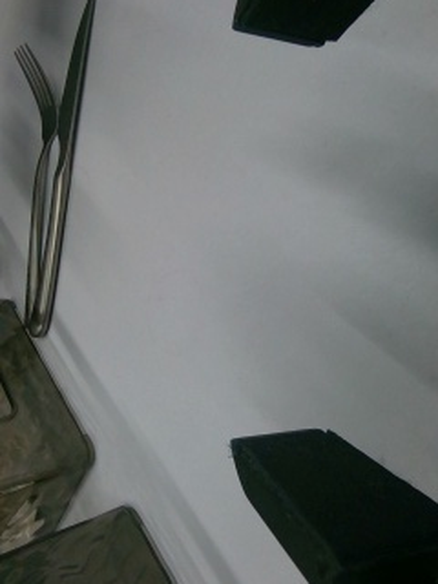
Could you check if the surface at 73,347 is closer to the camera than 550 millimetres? Yes.
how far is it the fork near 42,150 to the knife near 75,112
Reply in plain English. Straight-line distance, the fork near 42,150 to the knife near 75,112: 42 millimetres.
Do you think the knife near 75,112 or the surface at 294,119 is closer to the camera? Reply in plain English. Comparing the knife near 75,112 with the surface at 294,119, the nearer to the camera is the surface at 294,119.
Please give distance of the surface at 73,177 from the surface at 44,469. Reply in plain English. The actual distance between the surface at 73,177 and the surface at 44,469 is close to 173 millimetres.
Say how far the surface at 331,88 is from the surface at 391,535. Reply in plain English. The distance of the surface at 331,88 from the surface at 391,535 is about 143 millimetres.
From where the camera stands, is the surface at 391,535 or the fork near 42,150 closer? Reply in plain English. In this photo, of the surface at 391,535 and the fork near 42,150, the one closer to the camera is the surface at 391,535.
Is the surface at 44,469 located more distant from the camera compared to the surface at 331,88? Yes.
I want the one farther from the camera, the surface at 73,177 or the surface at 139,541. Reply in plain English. Between the surface at 73,177 and the surface at 139,541, the more distant from the lens is the surface at 73,177.
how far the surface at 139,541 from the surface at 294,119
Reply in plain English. Measured point to point, the surface at 139,541 and the surface at 294,119 are 198 millimetres apart.
